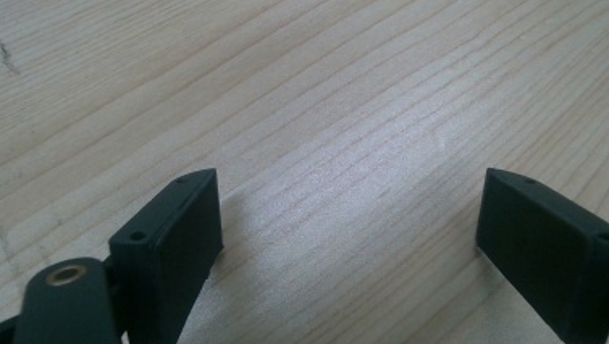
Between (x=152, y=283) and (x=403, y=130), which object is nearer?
(x=152, y=283)

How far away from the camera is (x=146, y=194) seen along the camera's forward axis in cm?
11.7

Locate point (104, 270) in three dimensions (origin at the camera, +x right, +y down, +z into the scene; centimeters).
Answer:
(-3.6, 1.8, 6.3)

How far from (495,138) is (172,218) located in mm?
107

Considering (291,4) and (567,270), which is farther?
(291,4)

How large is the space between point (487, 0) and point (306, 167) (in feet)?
0.328

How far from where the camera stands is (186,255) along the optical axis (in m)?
0.074

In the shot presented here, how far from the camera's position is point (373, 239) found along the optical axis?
0.361 ft

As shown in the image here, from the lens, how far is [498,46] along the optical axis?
130 mm

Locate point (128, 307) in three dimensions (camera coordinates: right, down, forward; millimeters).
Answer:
(-33, 25, 66)

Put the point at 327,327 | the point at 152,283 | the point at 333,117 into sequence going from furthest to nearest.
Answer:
the point at 333,117 > the point at 327,327 > the point at 152,283

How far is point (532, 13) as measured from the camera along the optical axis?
134mm

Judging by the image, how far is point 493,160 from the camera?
117 millimetres

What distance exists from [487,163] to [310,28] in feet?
0.268

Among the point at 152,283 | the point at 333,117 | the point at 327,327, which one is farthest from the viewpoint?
the point at 333,117

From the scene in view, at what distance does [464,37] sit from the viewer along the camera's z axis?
0.433ft

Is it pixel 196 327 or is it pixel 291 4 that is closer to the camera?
pixel 196 327

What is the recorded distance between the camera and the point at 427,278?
4.18 inches

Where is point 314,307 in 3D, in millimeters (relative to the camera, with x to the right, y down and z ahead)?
(3, 40, 104)

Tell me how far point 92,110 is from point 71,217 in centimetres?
3.9

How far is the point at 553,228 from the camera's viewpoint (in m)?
0.068

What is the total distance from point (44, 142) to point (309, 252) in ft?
0.328

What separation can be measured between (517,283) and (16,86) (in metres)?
0.173
